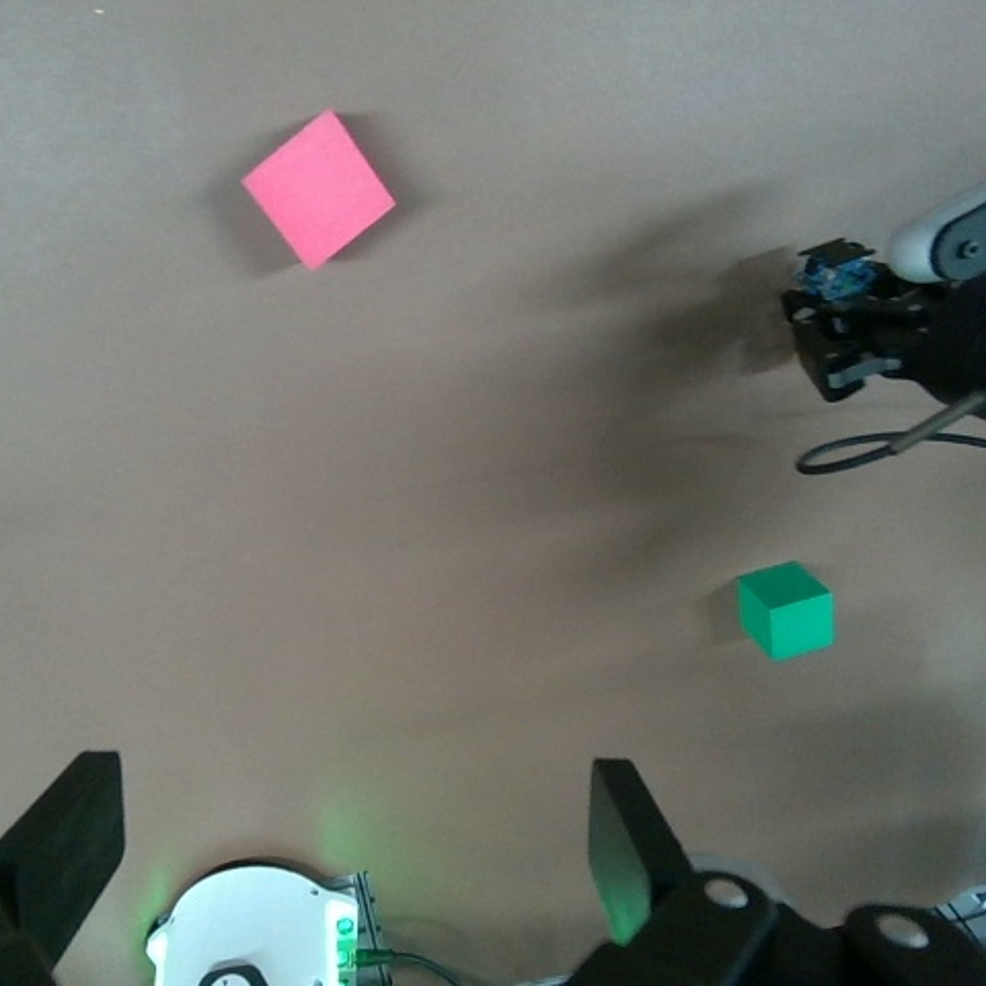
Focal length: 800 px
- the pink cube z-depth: 424 millimetres.
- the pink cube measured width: 59 millimetres.
